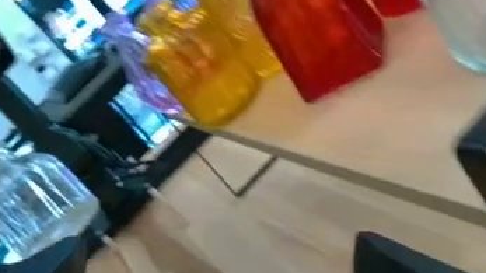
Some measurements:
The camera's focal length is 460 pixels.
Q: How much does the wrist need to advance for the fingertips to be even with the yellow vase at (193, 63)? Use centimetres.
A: 24.2 centimetres
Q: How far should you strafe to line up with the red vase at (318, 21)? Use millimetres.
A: 67 millimetres right
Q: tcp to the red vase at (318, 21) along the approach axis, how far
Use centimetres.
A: 16.9 centimetres
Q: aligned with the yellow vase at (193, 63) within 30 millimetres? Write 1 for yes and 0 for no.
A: 1
